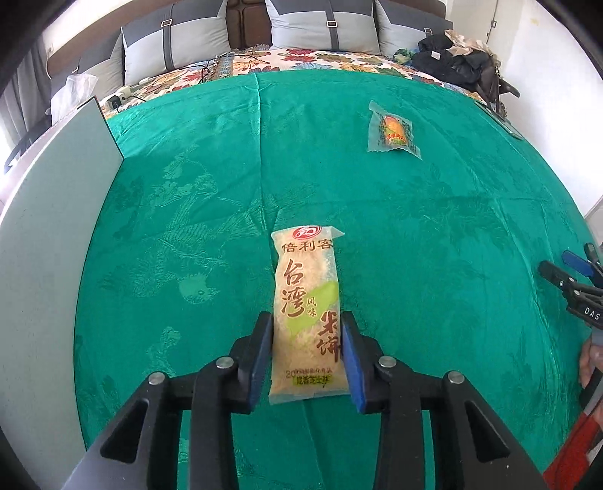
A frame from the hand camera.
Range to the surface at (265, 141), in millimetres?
211 mm
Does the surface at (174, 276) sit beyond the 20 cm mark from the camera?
Nope
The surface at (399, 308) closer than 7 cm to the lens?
Nope
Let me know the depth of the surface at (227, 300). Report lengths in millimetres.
133 mm
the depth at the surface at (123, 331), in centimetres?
11.7 cm
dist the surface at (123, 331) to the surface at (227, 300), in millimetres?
83 mm
